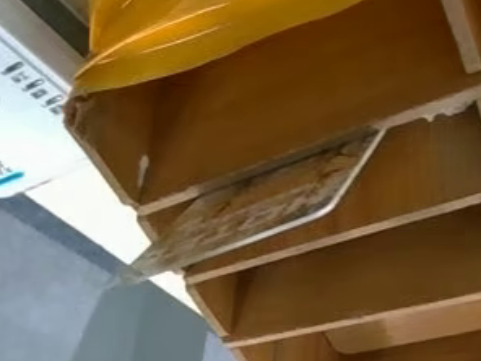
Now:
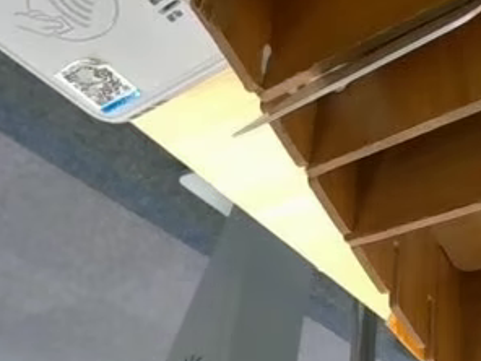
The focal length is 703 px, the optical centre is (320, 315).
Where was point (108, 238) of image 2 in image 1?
[1, 250]
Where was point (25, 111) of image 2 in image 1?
out of view
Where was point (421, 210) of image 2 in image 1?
[296, 320]
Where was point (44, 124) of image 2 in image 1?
out of view
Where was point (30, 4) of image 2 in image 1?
out of view
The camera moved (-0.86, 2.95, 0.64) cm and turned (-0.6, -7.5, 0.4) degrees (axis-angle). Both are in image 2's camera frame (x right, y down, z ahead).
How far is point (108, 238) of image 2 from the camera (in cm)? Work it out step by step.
Match in image 1: (1, 250)
Lens distortion: small
Without the rotation = (1, 250) rotated by (0.6, 7.5, -0.4) degrees = (106, 248)
Parallax in y = 248 − 238 = 10 px
Pixels from centre = 248 − 315 = -67 px
Depth = (focal length × move down − pixels from centre × move ahead) ÷ parallax = (703 × 2.95 − (-67) × 0.64) ÷ 10 = (2073.85 − (-42.88)) ÷ 10 = 2116.73 ÷ 10 = 211.7 cm
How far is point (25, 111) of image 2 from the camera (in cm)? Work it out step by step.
Match in image 1: out of view, so can't triangulate
Depth by eye ≈ 161.5 cm
